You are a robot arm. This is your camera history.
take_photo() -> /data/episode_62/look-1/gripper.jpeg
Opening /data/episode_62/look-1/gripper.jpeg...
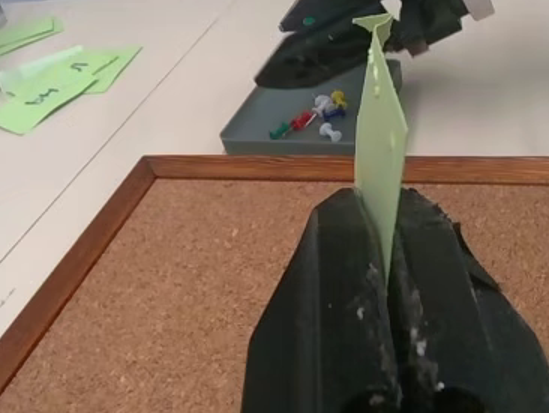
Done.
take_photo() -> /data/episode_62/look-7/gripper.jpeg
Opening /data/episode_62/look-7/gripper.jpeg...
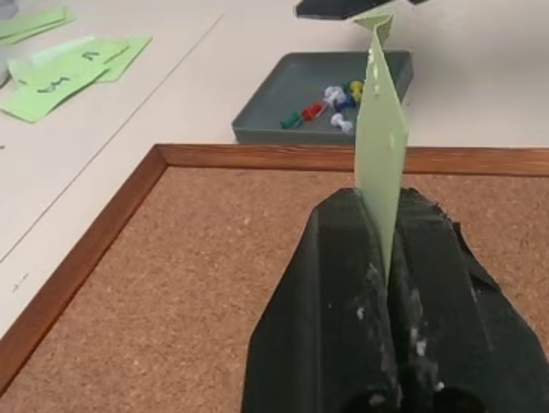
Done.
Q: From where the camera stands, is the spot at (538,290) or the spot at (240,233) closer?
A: The spot at (538,290)
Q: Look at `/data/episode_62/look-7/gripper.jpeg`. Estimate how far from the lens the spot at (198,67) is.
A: 45.5 centimeters
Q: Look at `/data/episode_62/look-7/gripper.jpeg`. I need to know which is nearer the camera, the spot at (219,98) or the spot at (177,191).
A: The spot at (177,191)
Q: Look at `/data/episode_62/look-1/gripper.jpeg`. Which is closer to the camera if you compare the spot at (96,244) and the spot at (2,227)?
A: The spot at (96,244)
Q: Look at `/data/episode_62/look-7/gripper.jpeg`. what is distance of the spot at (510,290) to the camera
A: 20.7 centimeters
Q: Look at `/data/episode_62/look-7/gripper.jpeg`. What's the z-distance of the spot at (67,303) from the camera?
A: 26.3 centimeters
